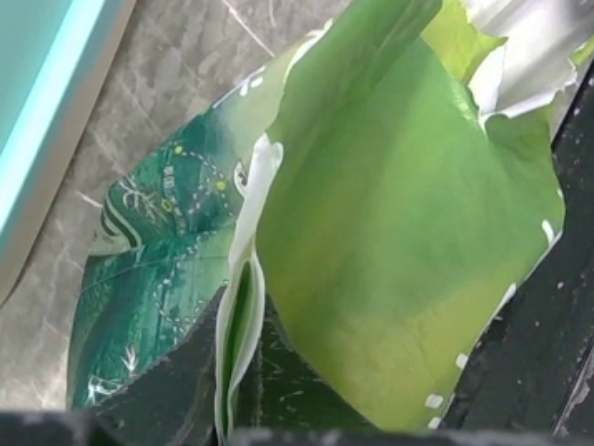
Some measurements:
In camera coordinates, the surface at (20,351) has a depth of 32.9 cm.
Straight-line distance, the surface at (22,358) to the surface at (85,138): 12.1 cm.
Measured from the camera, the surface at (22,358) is 32.8 cm away.
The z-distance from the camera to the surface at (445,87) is 17.0 cm.
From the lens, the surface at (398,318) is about 15.5 cm away.
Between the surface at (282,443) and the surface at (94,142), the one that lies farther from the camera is the surface at (94,142).
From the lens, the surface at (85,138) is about 35.5 cm away.
